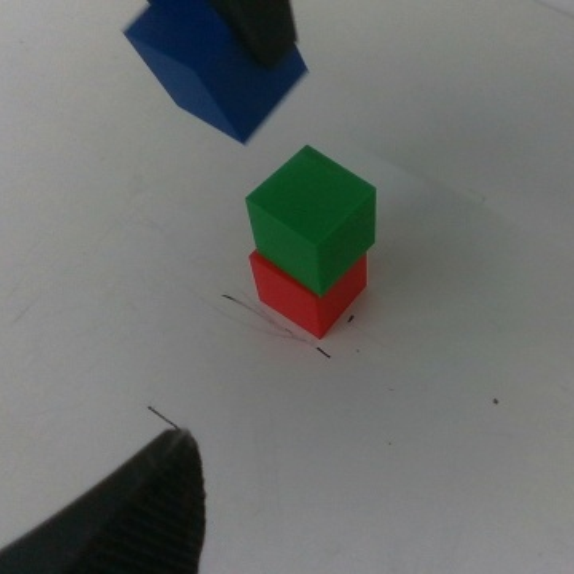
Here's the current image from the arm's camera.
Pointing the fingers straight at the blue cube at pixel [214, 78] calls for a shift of 6.8 centimetres to the left and 5.2 centimetres up.
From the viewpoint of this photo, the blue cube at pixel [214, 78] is 28.7 centimetres away.
